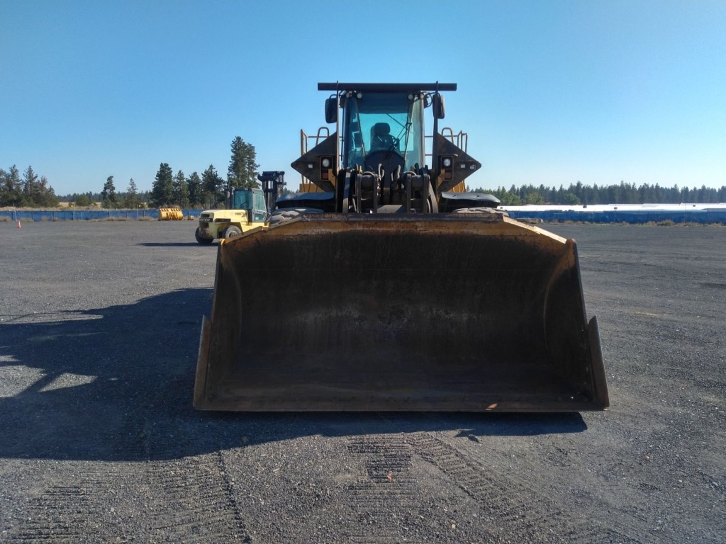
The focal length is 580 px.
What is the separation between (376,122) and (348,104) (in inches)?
15.7

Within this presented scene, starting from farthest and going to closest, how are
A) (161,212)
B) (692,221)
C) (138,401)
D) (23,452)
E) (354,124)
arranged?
(161,212) → (692,221) → (354,124) → (138,401) → (23,452)

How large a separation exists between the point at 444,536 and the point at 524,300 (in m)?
2.68

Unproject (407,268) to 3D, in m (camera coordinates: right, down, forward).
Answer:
(0.38, -0.03, 4.96)

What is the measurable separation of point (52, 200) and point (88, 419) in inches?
3423

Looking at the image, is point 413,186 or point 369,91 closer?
point 413,186

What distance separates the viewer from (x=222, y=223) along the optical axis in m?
23.1

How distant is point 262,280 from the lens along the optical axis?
16.4 ft

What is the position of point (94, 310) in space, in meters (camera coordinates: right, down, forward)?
(-3.97, 0.57, 8.52)

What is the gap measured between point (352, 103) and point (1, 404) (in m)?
4.71

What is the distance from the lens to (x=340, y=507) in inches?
117

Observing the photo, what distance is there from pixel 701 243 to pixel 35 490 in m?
28.3

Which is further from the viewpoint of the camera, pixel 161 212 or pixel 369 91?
pixel 161 212

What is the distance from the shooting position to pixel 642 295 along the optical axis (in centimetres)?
1039

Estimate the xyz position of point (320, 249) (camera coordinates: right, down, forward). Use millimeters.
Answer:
(-356, -191, 4812)

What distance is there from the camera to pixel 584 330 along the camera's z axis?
14.4 feet

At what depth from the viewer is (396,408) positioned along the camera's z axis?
4129 millimetres

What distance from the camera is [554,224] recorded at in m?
50.2

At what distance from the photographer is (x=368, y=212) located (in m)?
5.62

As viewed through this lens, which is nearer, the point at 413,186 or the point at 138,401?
the point at 138,401

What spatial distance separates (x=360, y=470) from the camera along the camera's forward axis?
338cm

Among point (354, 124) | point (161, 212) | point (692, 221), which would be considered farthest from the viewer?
point (161, 212)

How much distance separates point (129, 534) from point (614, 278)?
1233cm
